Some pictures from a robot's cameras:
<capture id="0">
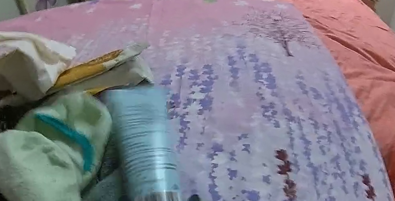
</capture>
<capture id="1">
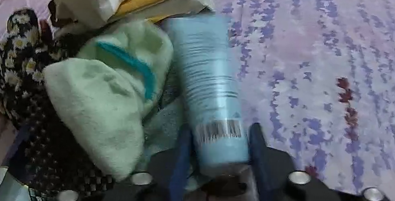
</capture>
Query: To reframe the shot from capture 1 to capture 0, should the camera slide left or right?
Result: right
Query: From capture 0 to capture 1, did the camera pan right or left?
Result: left
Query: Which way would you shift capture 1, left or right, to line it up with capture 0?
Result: left
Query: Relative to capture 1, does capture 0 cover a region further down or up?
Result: up
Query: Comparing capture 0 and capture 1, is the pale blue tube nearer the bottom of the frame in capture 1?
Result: no
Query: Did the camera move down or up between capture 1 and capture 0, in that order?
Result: up
